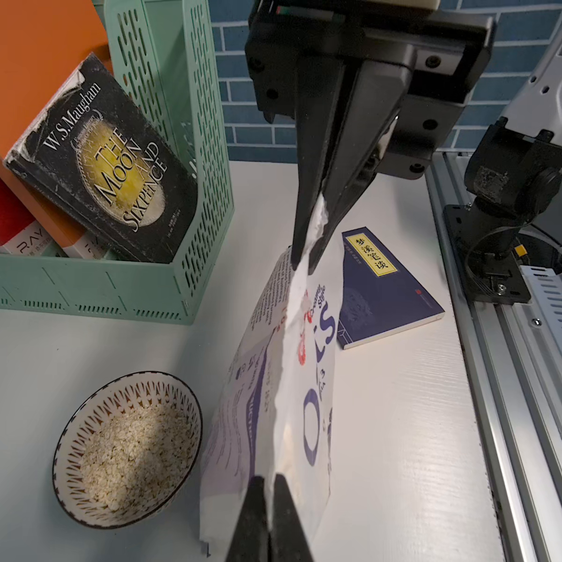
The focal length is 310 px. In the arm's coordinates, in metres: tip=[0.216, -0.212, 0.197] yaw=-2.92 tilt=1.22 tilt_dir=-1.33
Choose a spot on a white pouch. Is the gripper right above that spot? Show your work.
White pouch: at (269, 436)
Where the gripper would land: (267, 480)
Offset right in the picture ~ 0.002 m
Offset up in the picture ~ 0.005 m
Picture right, in the arm's axes = (cos(yaw), sin(yaw)) = (cos(-2.92), sin(-2.92)) = (-0.976, -0.220)
Picture up, in the arm's axes = (-sin(yaw), cos(yaw)) = (0.220, -0.976)
Move = offset right * picture right + offset up * picture up = 0.002 * (-0.976, -0.220) + 0.005 * (0.220, -0.976) = (-0.001, -0.005) m
New position = tip + move = (0.216, -0.212) + (-0.001, -0.005) = (0.215, -0.217) m
Distance to move = sqrt((-0.001)**2 + (-0.005)**2) = 0.005 m
Lined up (within 0.02 m)? 0.005 < 0.02, so yes
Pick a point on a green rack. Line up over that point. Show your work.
Green rack: at (107, 287)
Where the gripper would land: (267, 480)
Offset right in the picture ~ -0.189 m
Offset up in the picture ~ 0.226 m
Picture right, in the arm's axes = (cos(yaw), sin(yaw)) = (cos(-2.92), sin(-2.92)) = (-0.976, -0.220)
Picture up, in the arm's axes = (-sin(yaw), cos(yaw)) = (0.220, -0.976)
Move = offset right * picture right + offset up * picture up = -0.189 * (-0.976, -0.220) + 0.226 * (0.220, -0.976) = (0.234, -0.179) m
New position = tip + move = (0.216, -0.212) + (0.234, -0.179) = (0.450, -0.391) m
Distance to move = sqrt(0.234**2 + (-0.179)**2) = 0.295 m
Already lined up (within 0.02 m)? 0.295 >= 0.02, so no
